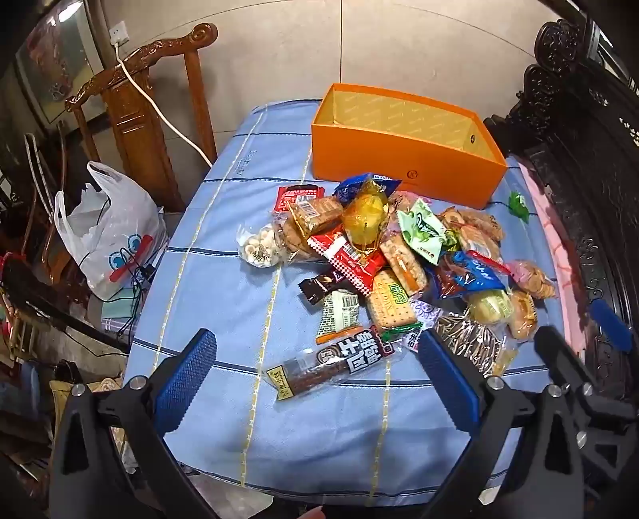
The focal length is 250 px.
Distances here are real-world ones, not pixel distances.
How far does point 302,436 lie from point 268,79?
75.2 centimetres

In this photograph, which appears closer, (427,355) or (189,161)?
(427,355)

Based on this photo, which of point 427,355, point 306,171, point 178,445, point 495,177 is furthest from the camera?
point 306,171

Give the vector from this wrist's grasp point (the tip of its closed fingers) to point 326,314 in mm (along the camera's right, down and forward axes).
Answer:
(12, 26, 156)

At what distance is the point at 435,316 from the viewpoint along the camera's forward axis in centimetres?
27.0

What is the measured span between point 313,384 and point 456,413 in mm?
212

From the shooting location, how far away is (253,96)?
0.56m

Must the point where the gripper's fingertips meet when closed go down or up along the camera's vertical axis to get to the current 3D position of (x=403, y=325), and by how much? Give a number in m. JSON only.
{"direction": "down", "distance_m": 0.037}

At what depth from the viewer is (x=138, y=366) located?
0.27 metres

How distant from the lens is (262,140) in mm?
502

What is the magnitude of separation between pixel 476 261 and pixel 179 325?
1.355 feet

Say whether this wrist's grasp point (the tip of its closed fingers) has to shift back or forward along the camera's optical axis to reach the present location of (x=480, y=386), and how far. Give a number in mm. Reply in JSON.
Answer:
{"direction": "back", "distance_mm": 68}

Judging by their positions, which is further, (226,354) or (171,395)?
(226,354)

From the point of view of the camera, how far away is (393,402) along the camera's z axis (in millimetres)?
249

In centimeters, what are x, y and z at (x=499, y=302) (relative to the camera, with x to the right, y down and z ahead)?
(23.4, 5.1, 24.7)

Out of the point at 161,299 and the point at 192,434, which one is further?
the point at 161,299

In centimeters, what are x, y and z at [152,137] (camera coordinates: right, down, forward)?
(-46.2, -35.3, 51.2)

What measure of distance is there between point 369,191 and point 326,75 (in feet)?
1.39

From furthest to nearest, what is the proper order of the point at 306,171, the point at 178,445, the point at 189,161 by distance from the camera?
the point at 189,161, the point at 306,171, the point at 178,445

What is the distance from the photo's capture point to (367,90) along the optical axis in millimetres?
429

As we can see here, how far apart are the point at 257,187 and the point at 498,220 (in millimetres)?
467

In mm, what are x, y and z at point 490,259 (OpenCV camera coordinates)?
(229, -4, 265)

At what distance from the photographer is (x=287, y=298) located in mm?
320

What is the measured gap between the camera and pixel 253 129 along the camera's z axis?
530mm

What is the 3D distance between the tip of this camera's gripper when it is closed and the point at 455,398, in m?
0.08

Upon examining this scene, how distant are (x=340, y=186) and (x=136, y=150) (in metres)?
0.66

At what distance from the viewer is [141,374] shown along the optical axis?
0.864 ft
